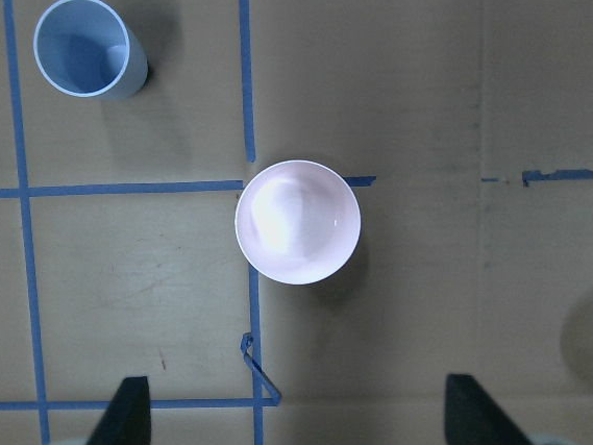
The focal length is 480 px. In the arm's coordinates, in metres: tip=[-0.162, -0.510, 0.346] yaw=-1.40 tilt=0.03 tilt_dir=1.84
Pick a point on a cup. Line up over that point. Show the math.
Cup: pixel (89, 54)
Spot straight below the gripper: (283, 226)
Error right in the picture ≈ -0.188 m
Error up in the picture ≈ 0.174 m
Picture right, in the arm's axes = (cos(yaw), sin(yaw)) = (cos(-1.40), sin(-1.40)) = (0.170, -0.985)
Picture up, in the arm's axes = (-sin(yaw), cos(yaw)) = (0.985, 0.170)
Move = error right × picture right + error up × picture up = -0.188 × (0.170, -0.985) + 0.174 × (0.985, 0.170) = (0.139, 0.215) m
New position = tip + move = (-0.162, -0.510) + (0.139, 0.215) = (-0.023, -0.295) m
Distance to move = √(0.139² + 0.215²) = 0.256 m
Lined up already (within 0.02 m)? 0.256 ≥ 0.02, so no
